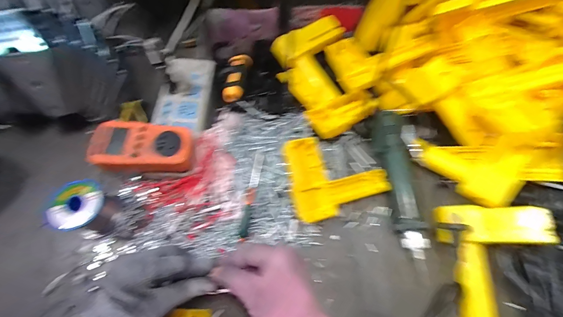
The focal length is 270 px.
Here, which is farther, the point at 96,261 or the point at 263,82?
the point at 263,82

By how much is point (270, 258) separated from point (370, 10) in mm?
435

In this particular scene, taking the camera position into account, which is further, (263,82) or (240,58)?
(263,82)

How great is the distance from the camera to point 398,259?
0.37 meters

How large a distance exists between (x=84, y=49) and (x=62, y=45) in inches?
1.29

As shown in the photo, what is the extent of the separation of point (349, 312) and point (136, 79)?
552 millimetres

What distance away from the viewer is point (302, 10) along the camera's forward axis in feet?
1.63

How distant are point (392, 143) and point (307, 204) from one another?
167 mm

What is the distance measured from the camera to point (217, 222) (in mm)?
395

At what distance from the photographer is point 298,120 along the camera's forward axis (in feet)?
1.48

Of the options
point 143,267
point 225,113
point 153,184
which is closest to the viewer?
point 143,267

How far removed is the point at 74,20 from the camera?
443 mm

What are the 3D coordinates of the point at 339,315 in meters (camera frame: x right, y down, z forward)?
(0.077, 0.206, 0.350)

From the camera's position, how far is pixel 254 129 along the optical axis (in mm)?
447

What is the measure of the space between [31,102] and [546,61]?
805 millimetres

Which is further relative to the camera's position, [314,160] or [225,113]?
[225,113]

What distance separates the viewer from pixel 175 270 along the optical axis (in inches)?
10.81

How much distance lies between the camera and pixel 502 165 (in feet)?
1.14

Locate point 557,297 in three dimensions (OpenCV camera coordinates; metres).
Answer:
(0.327, 0.164, 0.316)

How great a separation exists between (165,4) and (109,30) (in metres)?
0.23

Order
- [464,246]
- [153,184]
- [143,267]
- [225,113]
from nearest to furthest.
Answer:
[143,267], [464,246], [153,184], [225,113]

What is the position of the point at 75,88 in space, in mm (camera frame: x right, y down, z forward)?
(-363, -123, 470)

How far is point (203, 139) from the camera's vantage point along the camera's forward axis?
435mm
